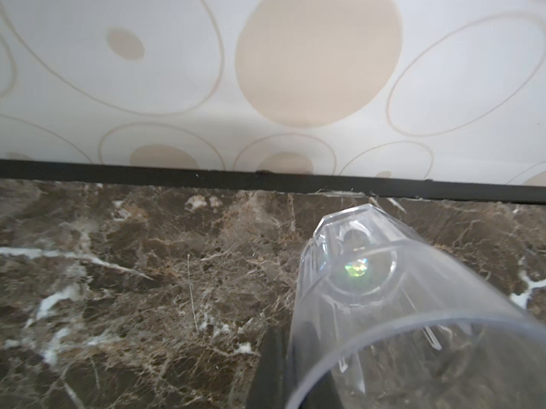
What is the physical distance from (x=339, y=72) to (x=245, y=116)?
0.075 meters

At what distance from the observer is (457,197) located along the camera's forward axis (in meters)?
0.272

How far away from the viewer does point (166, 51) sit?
15.1 cm

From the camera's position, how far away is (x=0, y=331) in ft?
0.568

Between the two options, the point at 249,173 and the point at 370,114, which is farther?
the point at 249,173

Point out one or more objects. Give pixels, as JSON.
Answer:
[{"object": "clear glass", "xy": [385, 314]}]

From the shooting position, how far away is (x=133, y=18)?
0.442ft

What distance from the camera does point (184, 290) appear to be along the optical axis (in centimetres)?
19.5

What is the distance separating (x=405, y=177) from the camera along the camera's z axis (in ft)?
0.926

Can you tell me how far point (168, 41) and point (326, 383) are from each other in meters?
0.167

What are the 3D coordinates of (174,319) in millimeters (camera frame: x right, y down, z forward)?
(-67, 74, 188)

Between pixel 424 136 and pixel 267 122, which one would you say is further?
pixel 424 136

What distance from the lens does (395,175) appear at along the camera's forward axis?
0.915 ft

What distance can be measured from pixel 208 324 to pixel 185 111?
0.144 meters

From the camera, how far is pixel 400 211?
0.246 metres

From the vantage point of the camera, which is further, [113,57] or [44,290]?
[44,290]

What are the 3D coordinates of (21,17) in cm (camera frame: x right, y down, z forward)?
(-12.3, -8.6, 13.4)

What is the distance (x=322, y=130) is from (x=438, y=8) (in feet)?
0.344
